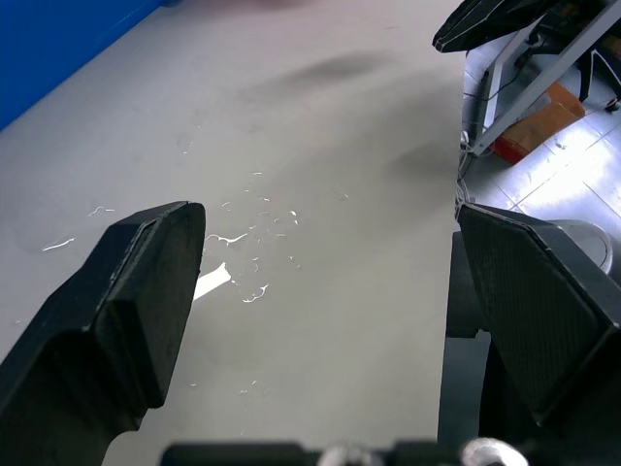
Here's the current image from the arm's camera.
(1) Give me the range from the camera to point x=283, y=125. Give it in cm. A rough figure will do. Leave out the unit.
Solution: 22
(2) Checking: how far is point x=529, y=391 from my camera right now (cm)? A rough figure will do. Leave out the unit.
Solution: 7
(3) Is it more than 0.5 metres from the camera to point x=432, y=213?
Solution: no
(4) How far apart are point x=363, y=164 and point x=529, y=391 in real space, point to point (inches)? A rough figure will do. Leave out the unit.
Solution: 6
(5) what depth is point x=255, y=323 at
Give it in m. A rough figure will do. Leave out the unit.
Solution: 0.14
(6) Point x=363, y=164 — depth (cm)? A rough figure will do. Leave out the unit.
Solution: 21
